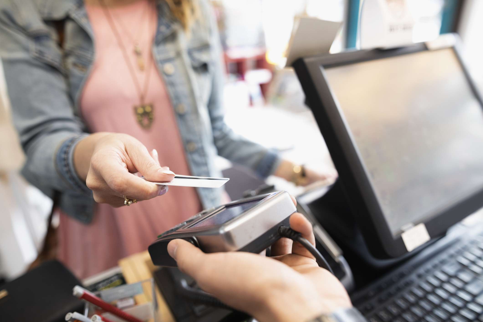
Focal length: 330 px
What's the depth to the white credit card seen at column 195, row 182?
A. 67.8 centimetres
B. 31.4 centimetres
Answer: B
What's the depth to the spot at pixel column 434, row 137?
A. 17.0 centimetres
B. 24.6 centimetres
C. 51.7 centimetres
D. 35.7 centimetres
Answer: C
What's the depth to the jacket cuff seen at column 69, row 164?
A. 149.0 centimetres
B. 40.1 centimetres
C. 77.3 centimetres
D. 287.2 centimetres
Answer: B
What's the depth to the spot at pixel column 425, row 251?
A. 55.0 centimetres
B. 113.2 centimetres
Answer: A
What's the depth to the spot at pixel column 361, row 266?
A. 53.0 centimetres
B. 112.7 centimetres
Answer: A
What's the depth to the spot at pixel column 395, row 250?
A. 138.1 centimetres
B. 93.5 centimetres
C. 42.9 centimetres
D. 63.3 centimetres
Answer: C
